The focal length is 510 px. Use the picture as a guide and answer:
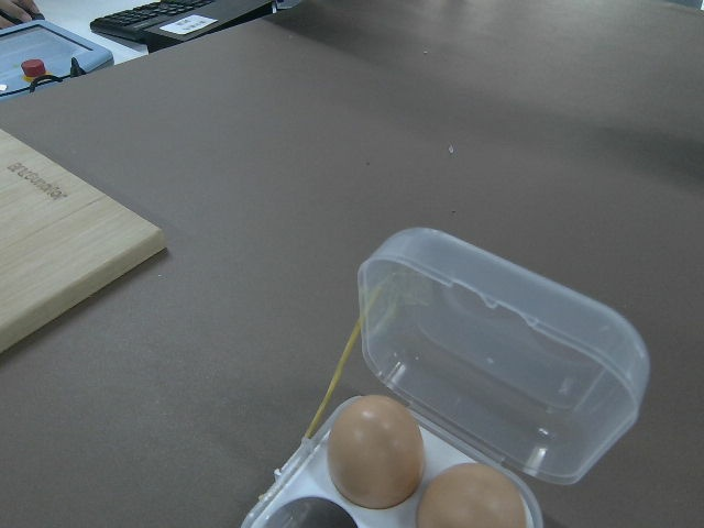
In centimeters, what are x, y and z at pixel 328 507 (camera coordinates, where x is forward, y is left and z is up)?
(21.4, 1.0, -10.1)

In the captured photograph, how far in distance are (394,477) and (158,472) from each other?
12.1cm

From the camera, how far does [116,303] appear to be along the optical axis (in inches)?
12.97

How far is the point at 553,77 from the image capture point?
0.632 m

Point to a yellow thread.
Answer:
[336, 375]

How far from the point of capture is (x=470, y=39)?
716mm

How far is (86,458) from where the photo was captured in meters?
0.255

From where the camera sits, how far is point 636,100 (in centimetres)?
59.5

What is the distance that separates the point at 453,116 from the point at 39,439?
0.461 metres

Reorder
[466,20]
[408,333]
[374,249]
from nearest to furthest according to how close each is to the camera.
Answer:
[408,333] < [374,249] < [466,20]

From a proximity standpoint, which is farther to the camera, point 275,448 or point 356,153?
point 356,153

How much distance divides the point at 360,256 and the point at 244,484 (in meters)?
0.179

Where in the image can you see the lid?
(506,352)

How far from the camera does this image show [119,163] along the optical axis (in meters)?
0.447

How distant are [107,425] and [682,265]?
1.323 feet

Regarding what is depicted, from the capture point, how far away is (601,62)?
0.677 m

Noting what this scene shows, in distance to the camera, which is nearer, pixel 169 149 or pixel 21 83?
pixel 169 149

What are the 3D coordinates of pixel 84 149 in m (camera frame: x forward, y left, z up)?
(0.460, 0.242, 0.106)

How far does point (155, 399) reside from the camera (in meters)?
0.280
